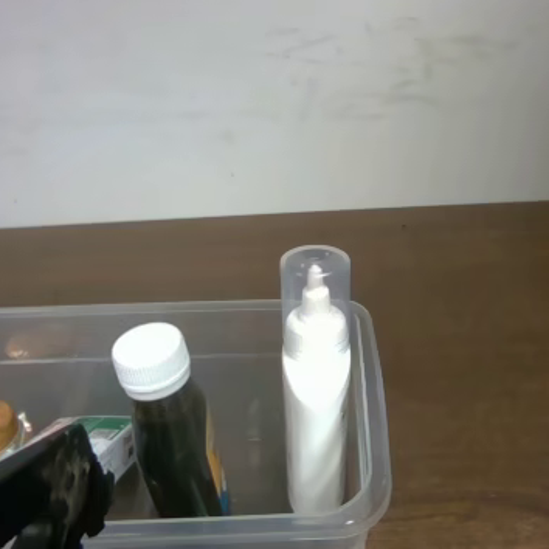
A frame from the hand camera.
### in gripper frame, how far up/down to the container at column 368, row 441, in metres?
down by 0.07 m

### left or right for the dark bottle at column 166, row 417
left

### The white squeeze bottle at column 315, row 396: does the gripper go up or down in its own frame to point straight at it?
down

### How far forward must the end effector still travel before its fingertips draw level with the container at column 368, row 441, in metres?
around 0.07 m

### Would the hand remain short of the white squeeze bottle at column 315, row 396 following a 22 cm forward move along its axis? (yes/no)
no

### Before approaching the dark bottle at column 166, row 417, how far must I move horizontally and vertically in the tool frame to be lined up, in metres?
left by 0.07 m, down by 0.07 m

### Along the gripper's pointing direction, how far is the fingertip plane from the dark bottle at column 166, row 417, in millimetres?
around 85 mm

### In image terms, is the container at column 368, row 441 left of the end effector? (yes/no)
no

